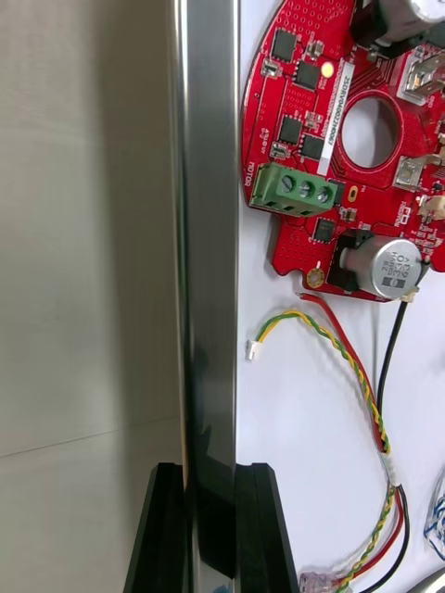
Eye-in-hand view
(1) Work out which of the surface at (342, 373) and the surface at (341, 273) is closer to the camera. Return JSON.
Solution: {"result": "surface at (341, 273)"}
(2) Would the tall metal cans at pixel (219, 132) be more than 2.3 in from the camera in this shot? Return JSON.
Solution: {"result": null}
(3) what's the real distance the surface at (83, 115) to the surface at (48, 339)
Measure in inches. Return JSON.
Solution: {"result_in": 2.6}
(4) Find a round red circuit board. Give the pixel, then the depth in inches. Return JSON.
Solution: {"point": [298, 93], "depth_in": 4.4}
